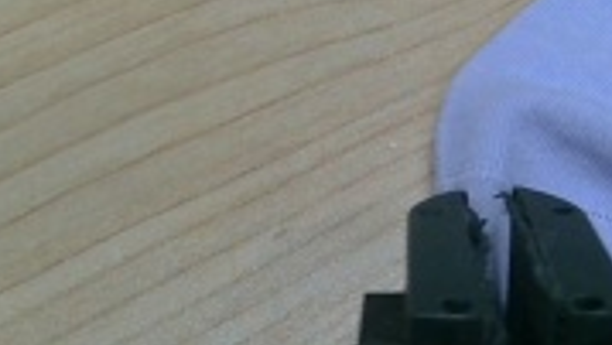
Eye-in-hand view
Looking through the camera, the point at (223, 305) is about 4.4 in away.
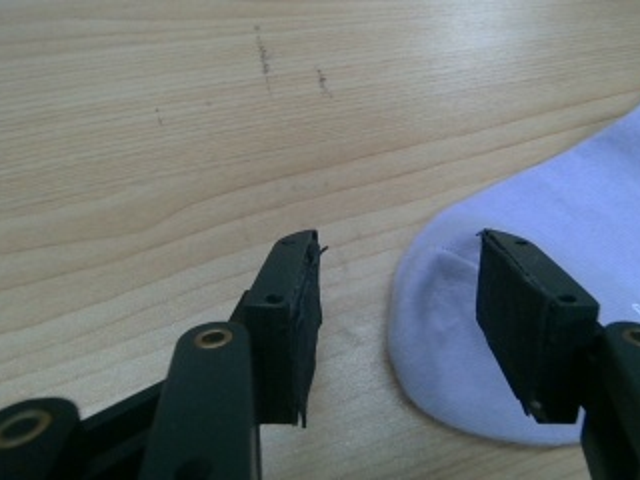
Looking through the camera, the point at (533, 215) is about 5.5 in away.
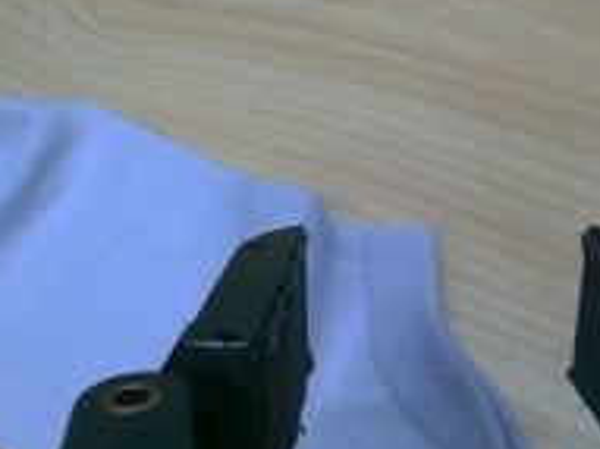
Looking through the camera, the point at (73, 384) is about 6.1 in away.
